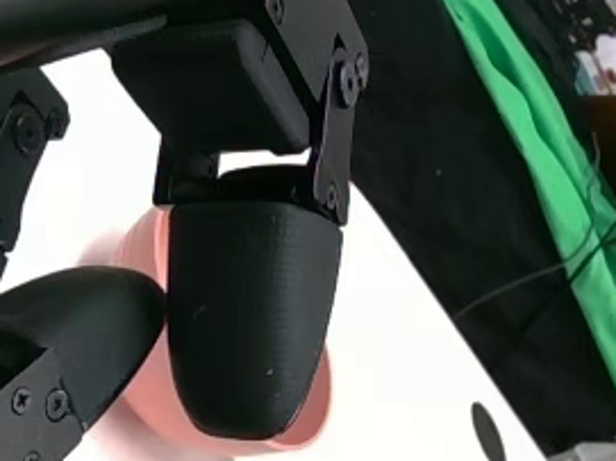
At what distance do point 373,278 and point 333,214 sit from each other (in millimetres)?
539

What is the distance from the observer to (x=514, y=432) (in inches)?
31.38

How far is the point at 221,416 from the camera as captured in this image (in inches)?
5.21

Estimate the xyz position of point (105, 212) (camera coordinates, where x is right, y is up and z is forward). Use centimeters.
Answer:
(-9.2, 0.8, 40.5)

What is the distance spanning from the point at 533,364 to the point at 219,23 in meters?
1.032

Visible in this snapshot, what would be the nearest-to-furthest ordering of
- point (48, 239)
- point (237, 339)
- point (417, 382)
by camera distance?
1. point (237, 339)
2. point (48, 239)
3. point (417, 382)

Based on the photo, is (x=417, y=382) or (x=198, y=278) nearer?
(x=198, y=278)

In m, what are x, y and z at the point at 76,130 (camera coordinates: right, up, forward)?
(-0.108, 0.047, 0.413)

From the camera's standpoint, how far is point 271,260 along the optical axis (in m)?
0.128

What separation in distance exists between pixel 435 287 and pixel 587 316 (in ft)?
0.574

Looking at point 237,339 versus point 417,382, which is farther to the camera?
point 417,382

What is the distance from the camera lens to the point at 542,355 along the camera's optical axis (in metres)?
1.086

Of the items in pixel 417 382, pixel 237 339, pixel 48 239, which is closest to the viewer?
pixel 237 339

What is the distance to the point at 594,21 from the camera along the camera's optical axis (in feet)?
4.672

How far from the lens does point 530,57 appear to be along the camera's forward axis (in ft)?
3.856

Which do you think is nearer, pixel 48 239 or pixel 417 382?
pixel 48 239

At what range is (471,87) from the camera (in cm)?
93.1

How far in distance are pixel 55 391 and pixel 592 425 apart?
110.7 centimetres

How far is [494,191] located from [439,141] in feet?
0.274

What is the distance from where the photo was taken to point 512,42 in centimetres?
101.3

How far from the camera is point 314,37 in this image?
0.127m

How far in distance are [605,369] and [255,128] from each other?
1.042 meters

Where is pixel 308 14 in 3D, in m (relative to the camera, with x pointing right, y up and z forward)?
(0.000, 0.030, 0.125)
